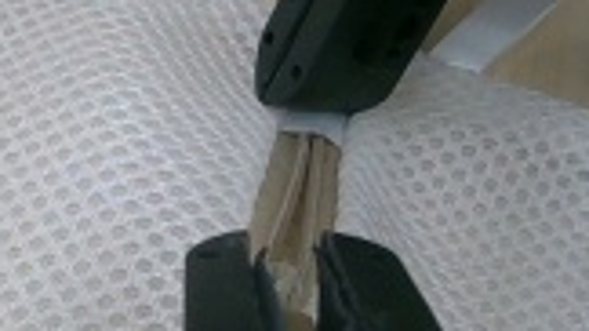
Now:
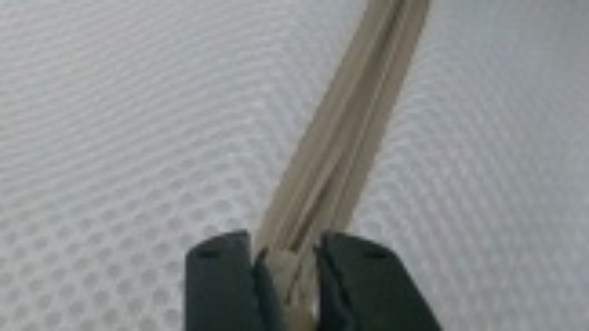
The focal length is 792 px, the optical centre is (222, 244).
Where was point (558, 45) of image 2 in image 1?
[495, 283]
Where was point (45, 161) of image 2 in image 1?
out of view
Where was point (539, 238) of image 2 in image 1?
out of view
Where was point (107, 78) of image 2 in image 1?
out of view
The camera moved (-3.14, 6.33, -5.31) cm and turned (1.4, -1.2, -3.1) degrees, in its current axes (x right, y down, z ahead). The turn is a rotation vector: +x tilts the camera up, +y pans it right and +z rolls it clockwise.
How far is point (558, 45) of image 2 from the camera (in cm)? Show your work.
In image 1: (495, 283)
Lens distortion: small
With the camera's turn undone = (495, 283) rotated by (-1.4, 1.2, 3.1) degrees = (511, 318)
Parallax in y = 318 - 45 = 273 px
Pixels from centre = 318 - 244 = 74 px
Depth = (focal length · move down - pixels from centre · move ahead) / parallax = (792 · 6.33 - 74 · (-5.31)) / 273 = (5013.36 - (-392.94)) / 273 = 5406.3 / 273 = 19.8 cm
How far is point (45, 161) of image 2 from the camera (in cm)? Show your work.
In image 1: out of view, so can't triangulate
Estimated depth ≈ 17.3 cm
